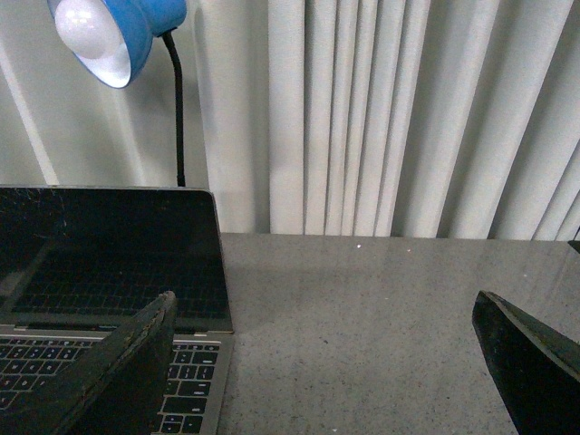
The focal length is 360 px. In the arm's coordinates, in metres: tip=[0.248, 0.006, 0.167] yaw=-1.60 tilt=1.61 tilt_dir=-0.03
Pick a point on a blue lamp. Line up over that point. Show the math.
Blue lamp: pixel (119, 31)
Going straight down, the gripper lands: below the image
Error right in the image ≈ -0.174 m
Error up in the image ≈ 0.314 m
Image right, in the arm's axes = (cos(yaw), sin(yaw)) = (cos(-1.60), sin(-1.60)) = (-0.029, -1.000)
Image up, in the arm's axes = (-sin(yaw), cos(yaw)) = (1.000, -0.029)
Move = error right · image right + error up · image up = -0.174 · (-0.029, -1.000) + 0.314 · (1.000, -0.029) = (0.319, 0.165) m
New position = tip + move = (0.248, 0.006) + (0.319, 0.165) = (0.567, 0.171) m
Distance to move = √(0.319² + 0.165²) = 0.359 m
Lined up before moving (within 0.02 m)? 0.359 ≥ 0.02, so no
